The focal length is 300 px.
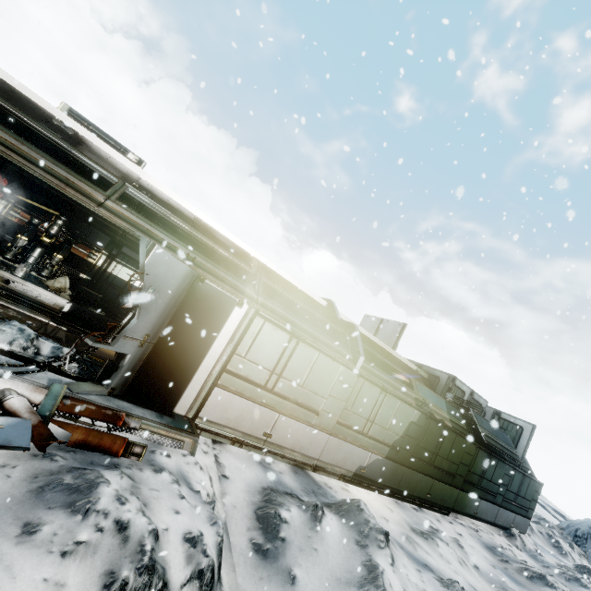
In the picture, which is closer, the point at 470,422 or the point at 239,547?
the point at 239,547

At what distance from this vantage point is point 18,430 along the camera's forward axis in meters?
3.43

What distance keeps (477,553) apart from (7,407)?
41.7 feet

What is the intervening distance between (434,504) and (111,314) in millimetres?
14118

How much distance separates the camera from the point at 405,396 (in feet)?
32.2

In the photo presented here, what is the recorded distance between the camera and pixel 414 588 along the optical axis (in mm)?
5012

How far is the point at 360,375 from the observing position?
27.1 feet

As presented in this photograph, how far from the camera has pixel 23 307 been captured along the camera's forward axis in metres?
8.65

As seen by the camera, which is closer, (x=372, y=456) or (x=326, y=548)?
(x=326, y=548)

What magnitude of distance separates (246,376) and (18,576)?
4531 mm

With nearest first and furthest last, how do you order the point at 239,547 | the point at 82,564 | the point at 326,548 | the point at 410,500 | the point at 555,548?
the point at 82,564 < the point at 239,547 < the point at 326,548 < the point at 410,500 < the point at 555,548

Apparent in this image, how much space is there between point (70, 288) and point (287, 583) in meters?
11.9

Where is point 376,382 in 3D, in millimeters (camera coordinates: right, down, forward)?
(2350, 2538, 8594)

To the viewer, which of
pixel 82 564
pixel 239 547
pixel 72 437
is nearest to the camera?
pixel 82 564

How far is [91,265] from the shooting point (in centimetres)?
1203

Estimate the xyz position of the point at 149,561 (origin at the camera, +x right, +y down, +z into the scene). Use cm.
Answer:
(-135, 247, 273)

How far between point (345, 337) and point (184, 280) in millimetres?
5606

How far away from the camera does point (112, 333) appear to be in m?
4.84

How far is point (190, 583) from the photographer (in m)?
3.04

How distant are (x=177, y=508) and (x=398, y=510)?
782 centimetres

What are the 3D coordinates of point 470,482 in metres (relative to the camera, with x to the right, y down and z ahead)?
(6.83, 7.30, 11.54)

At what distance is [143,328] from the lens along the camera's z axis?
535cm

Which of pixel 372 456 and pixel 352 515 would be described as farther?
pixel 372 456
